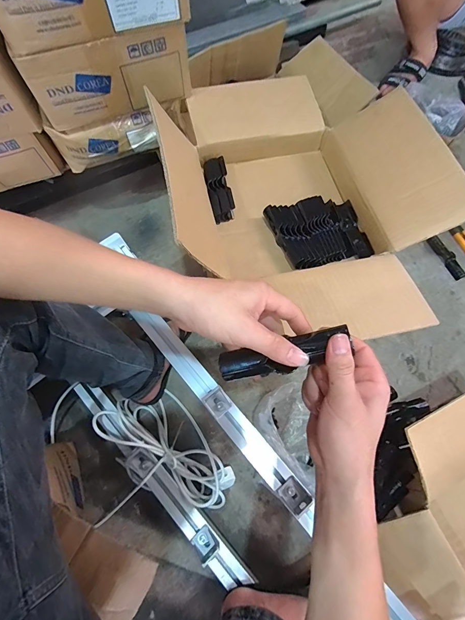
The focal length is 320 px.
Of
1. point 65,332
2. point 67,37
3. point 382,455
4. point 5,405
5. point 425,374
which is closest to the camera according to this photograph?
point 5,405

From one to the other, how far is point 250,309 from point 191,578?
0.568 metres

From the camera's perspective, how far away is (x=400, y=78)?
3.351ft

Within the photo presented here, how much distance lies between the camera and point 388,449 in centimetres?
61.5

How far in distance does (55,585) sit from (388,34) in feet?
5.721

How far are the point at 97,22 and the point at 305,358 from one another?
556mm

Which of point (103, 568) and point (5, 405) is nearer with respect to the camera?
point (5, 405)

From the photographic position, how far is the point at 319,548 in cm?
26.4

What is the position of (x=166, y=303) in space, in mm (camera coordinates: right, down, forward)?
(-55, -6, 267)

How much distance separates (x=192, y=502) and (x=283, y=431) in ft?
0.722

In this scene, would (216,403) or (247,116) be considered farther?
(247,116)

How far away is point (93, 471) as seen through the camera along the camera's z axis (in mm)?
629

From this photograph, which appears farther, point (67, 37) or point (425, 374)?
point (425, 374)

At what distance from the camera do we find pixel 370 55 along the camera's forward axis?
3.725 ft

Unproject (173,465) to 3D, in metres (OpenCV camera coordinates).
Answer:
(-0.110, 0.290, 0.588)

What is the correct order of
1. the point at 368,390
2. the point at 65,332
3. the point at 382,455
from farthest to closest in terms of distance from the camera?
the point at 382,455 → the point at 65,332 → the point at 368,390

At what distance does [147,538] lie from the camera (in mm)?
589

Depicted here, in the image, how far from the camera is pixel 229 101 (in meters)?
0.614

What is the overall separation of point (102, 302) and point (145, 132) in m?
0.522

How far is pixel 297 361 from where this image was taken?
0.925 feet

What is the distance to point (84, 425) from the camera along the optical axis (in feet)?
2.150

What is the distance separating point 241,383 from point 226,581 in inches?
13.42

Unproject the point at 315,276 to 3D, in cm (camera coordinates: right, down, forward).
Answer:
(12.6, -5.1, 48.0)
